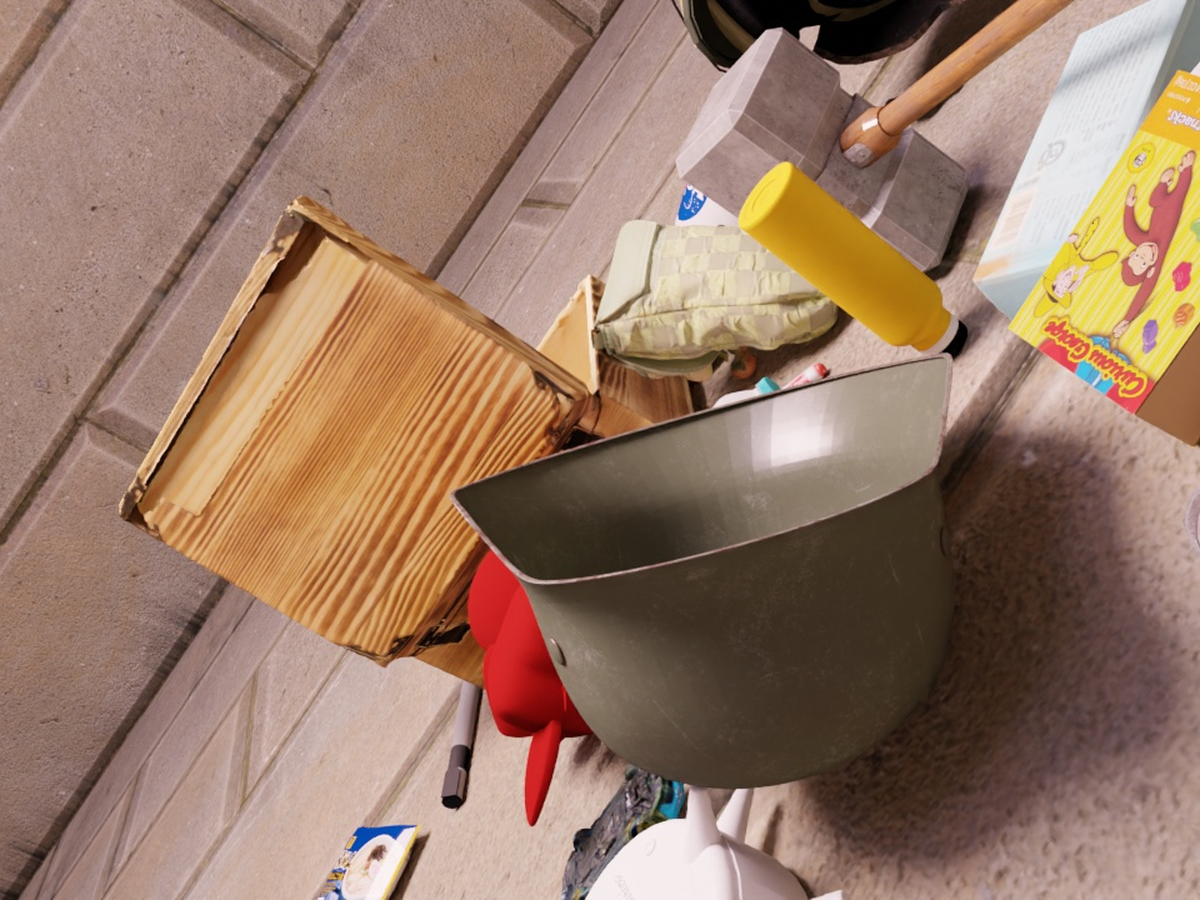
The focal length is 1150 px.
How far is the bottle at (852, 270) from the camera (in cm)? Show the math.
Endpoints: (754, 187), (959, 350)
True size ≈ 14.5 cm
Size in the image = √((959 − 754)² + (350 − 187)²) = 262 px
Distance from the camera = focal length × true size ÷ size in the image = 1150 × 14.5 ÷ 262 = 63.6 cm
